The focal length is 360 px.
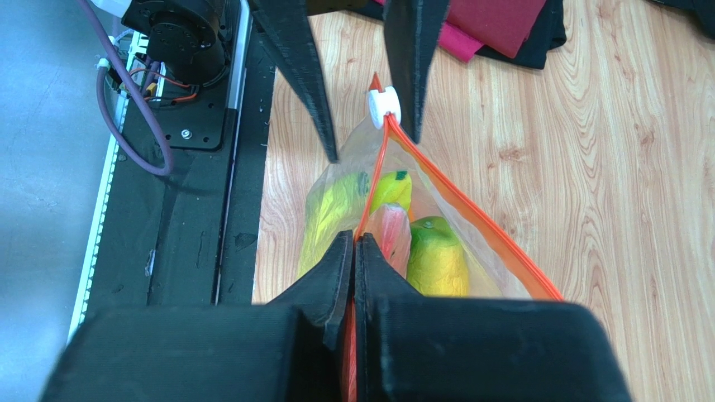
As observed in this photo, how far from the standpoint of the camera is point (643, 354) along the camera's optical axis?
384 millimetres

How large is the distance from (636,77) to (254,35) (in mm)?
492

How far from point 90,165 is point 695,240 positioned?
2.253 feet

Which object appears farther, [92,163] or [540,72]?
[540,72]

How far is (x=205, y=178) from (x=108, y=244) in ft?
0.375

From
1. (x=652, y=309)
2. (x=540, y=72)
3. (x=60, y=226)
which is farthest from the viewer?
(x=540, y=72)

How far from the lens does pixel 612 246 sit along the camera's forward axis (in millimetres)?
409

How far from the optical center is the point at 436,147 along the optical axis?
0.418 m

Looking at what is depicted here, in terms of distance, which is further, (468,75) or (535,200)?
(468,75)

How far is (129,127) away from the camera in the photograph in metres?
0.391

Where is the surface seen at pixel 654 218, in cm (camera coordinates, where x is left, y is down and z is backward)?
(-35.7, 2.2, -42.1)

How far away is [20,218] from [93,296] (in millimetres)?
114

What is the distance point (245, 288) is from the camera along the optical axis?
0.371m

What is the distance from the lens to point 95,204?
0.370m

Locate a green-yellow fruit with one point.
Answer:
(436, 255)

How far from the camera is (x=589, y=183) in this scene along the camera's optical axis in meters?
0.424

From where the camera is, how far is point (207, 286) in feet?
1.191

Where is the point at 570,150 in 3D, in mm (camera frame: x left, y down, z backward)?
(-263, -60, -432)
